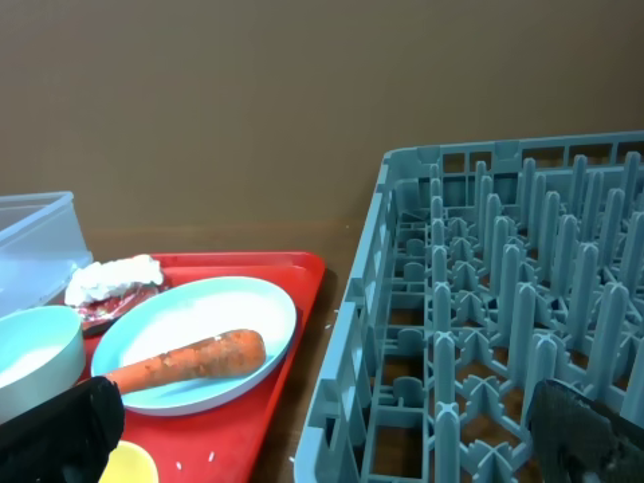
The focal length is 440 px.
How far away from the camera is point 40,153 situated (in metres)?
0.689

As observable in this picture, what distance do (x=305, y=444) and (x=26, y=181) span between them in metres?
0.746

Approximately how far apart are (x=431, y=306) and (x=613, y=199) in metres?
0.188

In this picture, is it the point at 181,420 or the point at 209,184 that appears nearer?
the point at 181,420

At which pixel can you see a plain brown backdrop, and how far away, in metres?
(234,93), 0.587 metres

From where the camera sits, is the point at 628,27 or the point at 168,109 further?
the point at 168,109

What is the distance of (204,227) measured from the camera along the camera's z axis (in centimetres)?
68.4

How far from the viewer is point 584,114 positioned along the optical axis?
519 mm

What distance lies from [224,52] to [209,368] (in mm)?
413

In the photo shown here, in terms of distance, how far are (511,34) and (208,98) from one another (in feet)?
1.277

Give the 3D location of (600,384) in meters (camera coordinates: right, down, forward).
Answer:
(0.188, 0.096, 0.290)

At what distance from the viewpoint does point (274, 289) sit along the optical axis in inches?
17.59

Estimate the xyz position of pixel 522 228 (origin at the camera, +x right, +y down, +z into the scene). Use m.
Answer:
(0.240, -0.015, 0.517)

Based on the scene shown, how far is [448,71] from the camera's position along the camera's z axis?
1.723 ft

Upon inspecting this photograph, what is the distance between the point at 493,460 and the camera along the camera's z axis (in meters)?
0.237

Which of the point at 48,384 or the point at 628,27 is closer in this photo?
the point at 48,384

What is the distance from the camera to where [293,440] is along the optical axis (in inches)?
11.94

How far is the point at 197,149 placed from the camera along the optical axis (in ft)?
2.082
